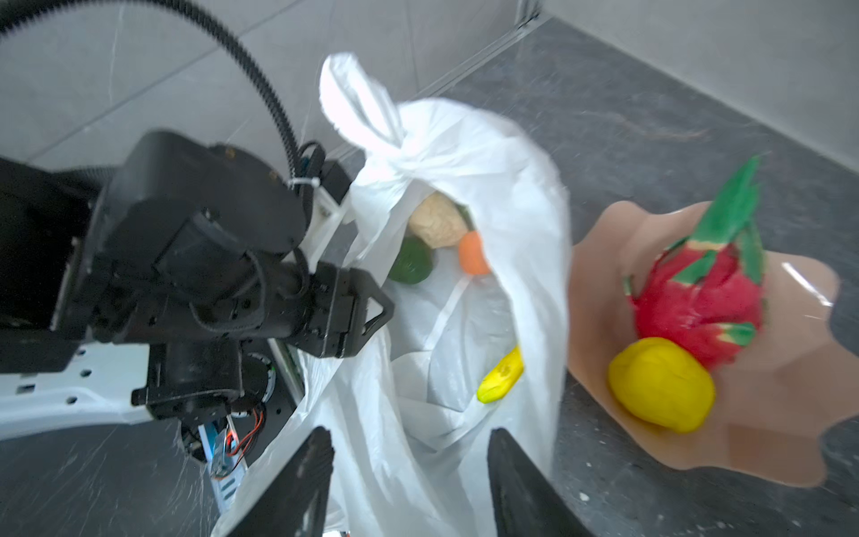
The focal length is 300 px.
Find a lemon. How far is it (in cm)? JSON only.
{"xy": [660, 381], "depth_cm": 25.9}
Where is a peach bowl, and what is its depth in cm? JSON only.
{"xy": [766, 442], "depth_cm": 27.1}
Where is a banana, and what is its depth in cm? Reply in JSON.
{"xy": [502, 378], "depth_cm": 32.2}
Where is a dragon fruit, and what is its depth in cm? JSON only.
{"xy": [697, 298], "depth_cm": 27.3}
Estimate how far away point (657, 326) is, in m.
0.298
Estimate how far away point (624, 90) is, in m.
0.496
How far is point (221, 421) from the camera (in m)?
0.360
